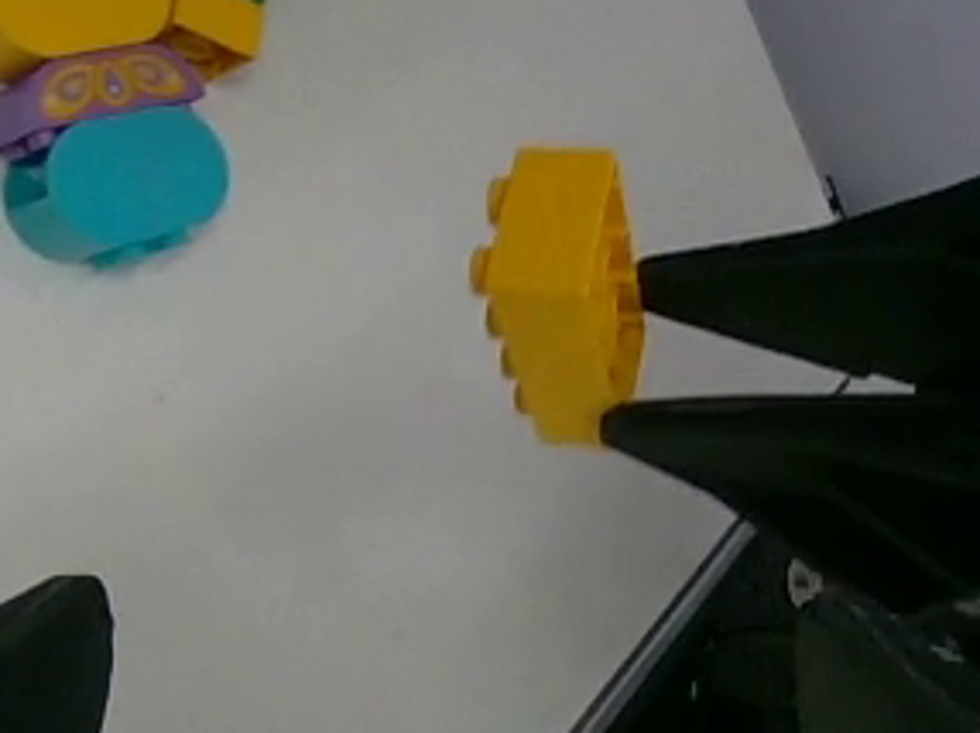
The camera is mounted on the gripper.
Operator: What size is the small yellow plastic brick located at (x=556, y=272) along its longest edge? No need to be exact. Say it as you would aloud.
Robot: six centimetres
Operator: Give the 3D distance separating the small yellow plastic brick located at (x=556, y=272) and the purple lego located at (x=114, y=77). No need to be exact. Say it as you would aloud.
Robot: twenty-one centimetres
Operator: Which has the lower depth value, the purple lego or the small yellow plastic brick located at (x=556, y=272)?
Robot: the small yellow plastic brick
